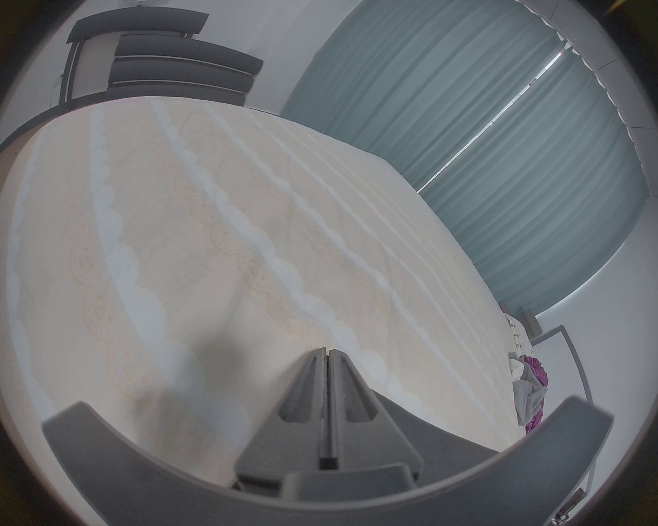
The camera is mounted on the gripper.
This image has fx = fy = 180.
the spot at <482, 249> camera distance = 121.4cm
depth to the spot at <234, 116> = 20.7cm
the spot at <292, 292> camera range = 11.0cm
